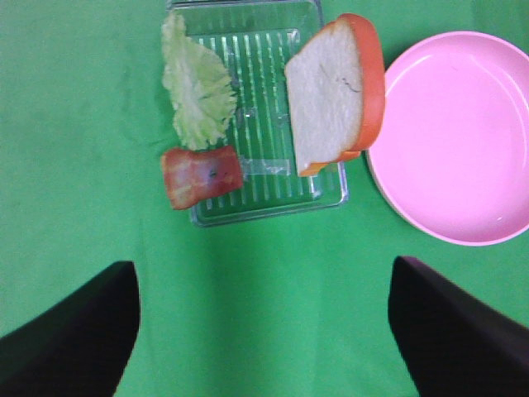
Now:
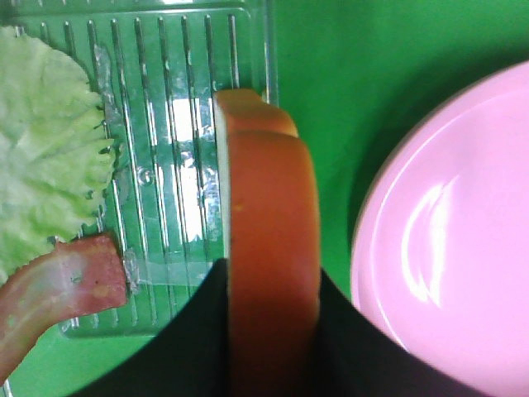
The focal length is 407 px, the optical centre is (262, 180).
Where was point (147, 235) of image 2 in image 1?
[251, 146]
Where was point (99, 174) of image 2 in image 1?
[228, 109]
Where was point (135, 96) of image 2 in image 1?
[244, 70]
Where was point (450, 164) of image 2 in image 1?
[403, 97]
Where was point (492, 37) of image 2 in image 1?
[410, 40]
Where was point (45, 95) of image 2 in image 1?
[203, 69]
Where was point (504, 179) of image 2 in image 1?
[431, 106]
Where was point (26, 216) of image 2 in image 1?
[198, 124]
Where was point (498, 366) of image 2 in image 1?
[455, 215]
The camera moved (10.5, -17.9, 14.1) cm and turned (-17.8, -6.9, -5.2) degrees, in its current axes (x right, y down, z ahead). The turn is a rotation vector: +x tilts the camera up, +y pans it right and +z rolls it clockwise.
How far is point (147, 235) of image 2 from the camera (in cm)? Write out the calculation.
Match in image 1: (251, 146)
Lens distortion: small
Corrected for the turn = (251, 146) rotated by (17.8, 6.9, 5.2) degrees = (311, 12)
Shift in y = 12 - 235 = -223 px
Pixels from centre = 12 - 180 = -168 px
Depth = (focal length * move down - pixels from centre * move ahead) / shift = (407 * (-17.9) - (-168) * 14.1) / (-223) = (-7285.3 - (-2368.8)) / (-223) = -4916.5 / (-223) = 22.0 cm
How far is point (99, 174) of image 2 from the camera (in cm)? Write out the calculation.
Match in image 1: (228, 109)
Lens distortion: small
Corrected for the turn = (228, 109) rotated by (17.8, 6.9, 5.2) degrees = (290, -34)
Shift in y = -34 - 174 = -208 px
Pixels from centre = -34 - 180 = -214 px
Depth = (focal length * move down - pixels from centre * move ahead) / shift = (407 * (-17.9) - (-214) * 14.1) / (-208) = (-7285.3 - (-3017.4)) / (-208) = -4267.9 / (-208) = 20.5 cm
